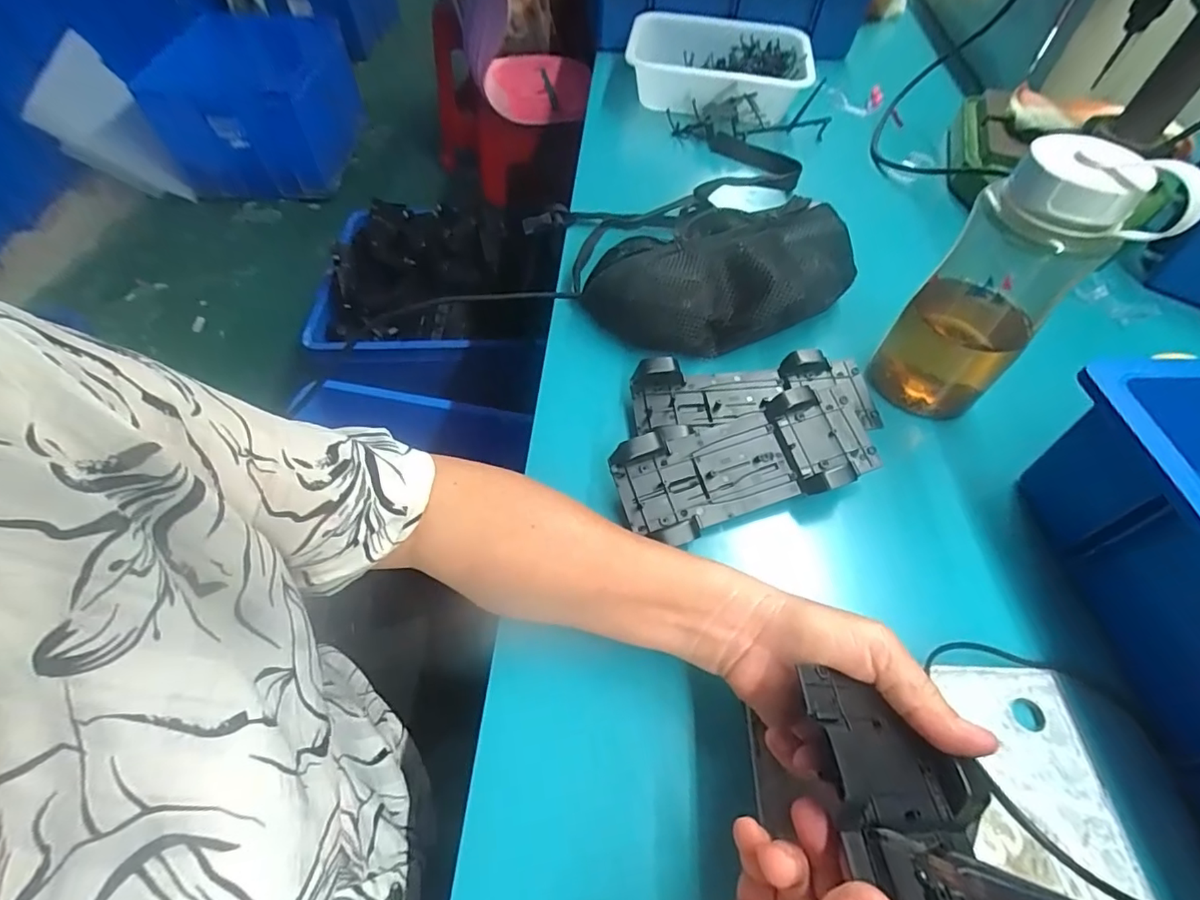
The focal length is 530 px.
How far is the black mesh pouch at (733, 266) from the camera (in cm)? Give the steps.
Endpoints: (597, 324), (849, 233)
Real size ≈ 25.1 cm
Size in pixels = √((849 - 597)² + (324 - 233)²) = 268 px
Distance from the camera = focal length · real size / size in pixels = 530 · 25.1 / 268 = 49.6 cm
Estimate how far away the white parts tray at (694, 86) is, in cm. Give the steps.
Endpoints: (625, 59), (815, 81)
Real size ≈ 26.0 cm
Size in pixels = √((815 - 625)² + (81 - 59)²) = 191 px
Distance from the camera = focal length · real size / size in pixels = 530 · 26.0 / 191 = 72.1 cm
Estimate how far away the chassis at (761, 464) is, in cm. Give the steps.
Endpoints: (623, 513), (864, 423)
Real size ≈ 18.8 cm
Size in pixels = √((864 - 623)² + (513 - 423)²) = 257 px
Distance from the camera = focal length · real size / size in pixels = 530 · 18.8 / 257 = 38.8 cm
